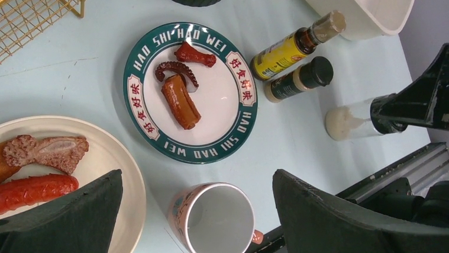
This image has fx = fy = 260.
Q: If I crop the image to keep only what lies right of the gripper, will the black-lidded jar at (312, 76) still be in the crop?
A: Yes
Q: Is there more horizontal room between the black-lidded jar and the left edge of the photo than between it and the right edge?
A: Yes
